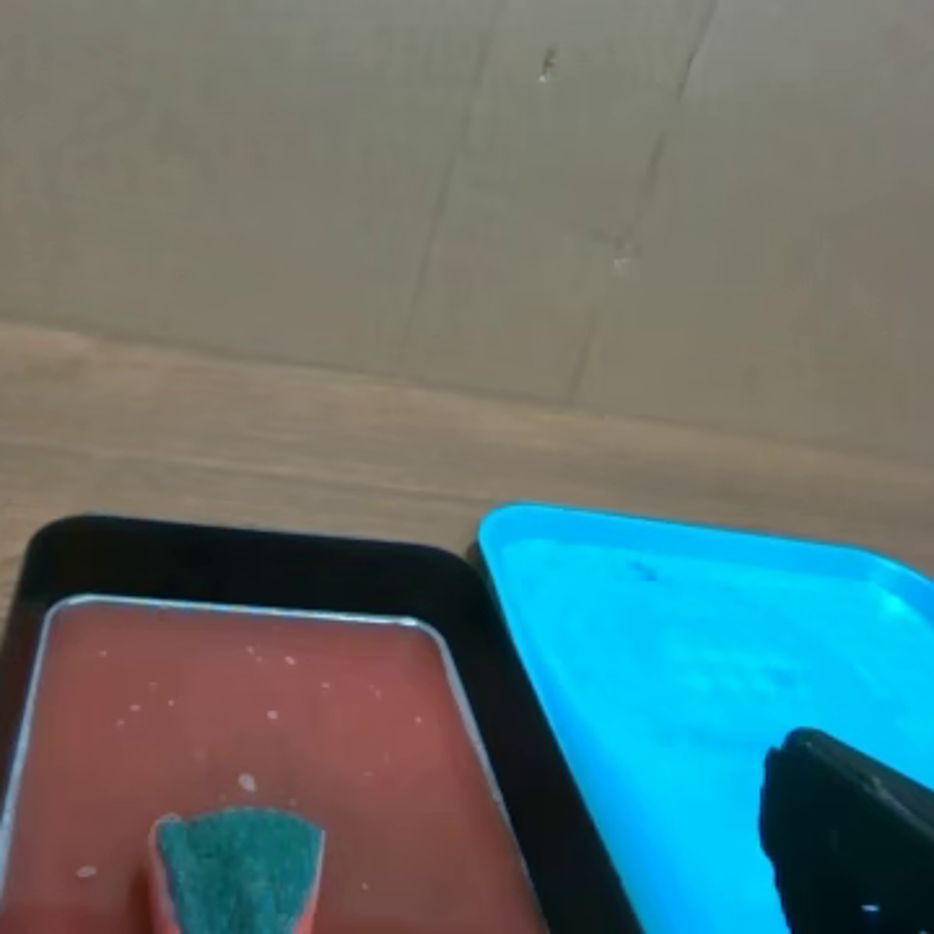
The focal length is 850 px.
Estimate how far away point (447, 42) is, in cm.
53.6
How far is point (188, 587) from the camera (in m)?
0.358
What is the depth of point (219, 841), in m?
0.244
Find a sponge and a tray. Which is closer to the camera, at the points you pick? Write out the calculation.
Sponge: at (237, 857), depth ≈ 24.2 cm
Tray: at (709, 636), depth ≈ 43.1 cm
Compare the depths: 24.2 < 43.1
Answer: sponge
